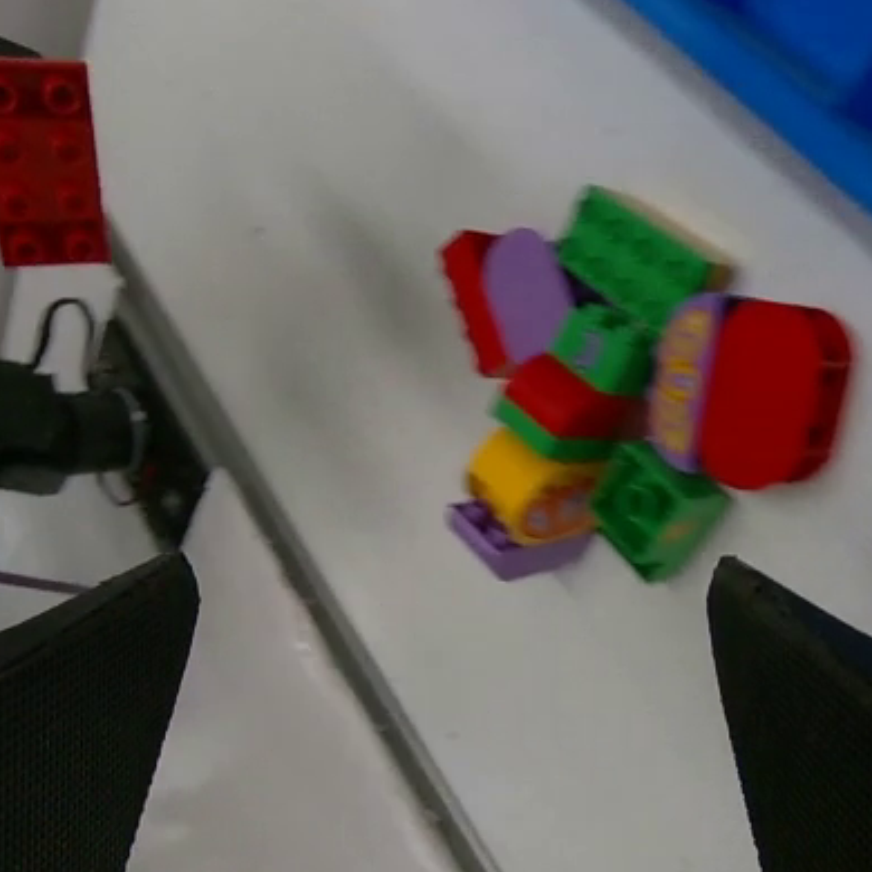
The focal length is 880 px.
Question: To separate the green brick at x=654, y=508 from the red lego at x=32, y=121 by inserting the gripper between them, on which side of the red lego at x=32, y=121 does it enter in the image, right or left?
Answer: Right

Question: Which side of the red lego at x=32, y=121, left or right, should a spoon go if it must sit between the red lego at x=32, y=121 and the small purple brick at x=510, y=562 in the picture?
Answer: Right

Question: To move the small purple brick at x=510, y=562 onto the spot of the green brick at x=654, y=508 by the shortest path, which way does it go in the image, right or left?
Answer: Right

